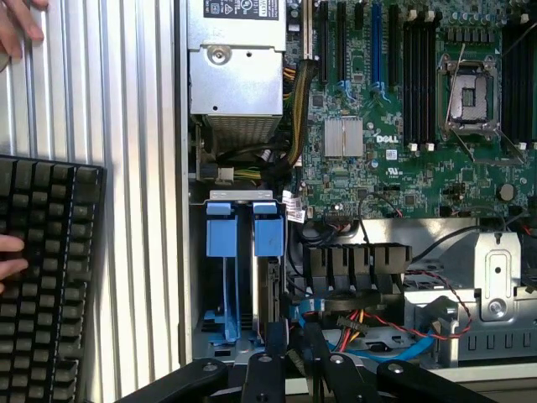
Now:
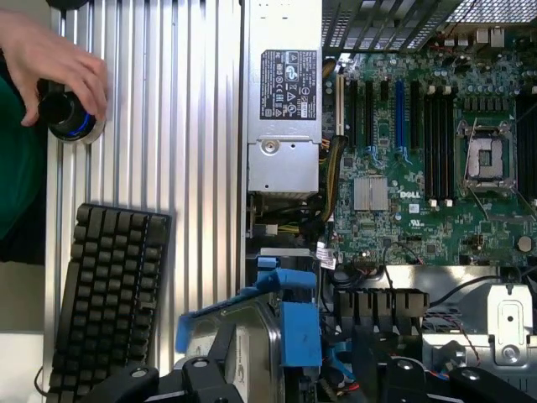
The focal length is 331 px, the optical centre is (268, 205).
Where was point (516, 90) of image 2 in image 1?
[503, 19]
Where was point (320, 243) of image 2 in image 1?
[286, 192]
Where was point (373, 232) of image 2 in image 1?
[347, 182]
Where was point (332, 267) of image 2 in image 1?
[301, 220]
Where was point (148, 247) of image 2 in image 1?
[77, 205]
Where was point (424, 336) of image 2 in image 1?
[407, 294]
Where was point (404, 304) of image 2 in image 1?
[383, 259]
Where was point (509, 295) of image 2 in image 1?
[497, 245]
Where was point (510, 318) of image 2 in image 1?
[498, 270]
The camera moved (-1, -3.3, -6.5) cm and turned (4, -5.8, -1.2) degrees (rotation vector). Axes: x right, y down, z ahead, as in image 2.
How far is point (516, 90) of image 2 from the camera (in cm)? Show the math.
Same point in image 1: (503, 19)
Lens distortion: small
Corrected for the turn = (503, 19) rotated by (-4, 5.8, 1.2) degrees = (551, 40)
Shift in y = 40 - 90 = -50 px
Pixels from centre = 40 - 205 = -165 px
Depth = (focal length × move down - pixels from centre × move ahead) / shift = (331 × (-3.3) - (-165) × (-6.5)) / (-50) = (-1092.3 - 1072.5) / (-50) = -2164.8 / (-50) = 43.3 cm
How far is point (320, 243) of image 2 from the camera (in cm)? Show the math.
Same point in image 1: (286, 192)
Lens distortion: small
Corrected for the turn = (286, 192) rotated by (-4, 5.8, 1.2) degrees = (320, 216)
Shift in y = 216 - 243 = -27 px
Pixels from centre = 216 - 205 = 11 px
Depth = (focal length × move down - pixels from centre × move ahead) / shift = (331 × (-3.3) - 11 × (-6.5)) / (-27) = (-1092.3 - (-71.5)) / (-27) = -1020.8 / (-27) = 37.8 cm
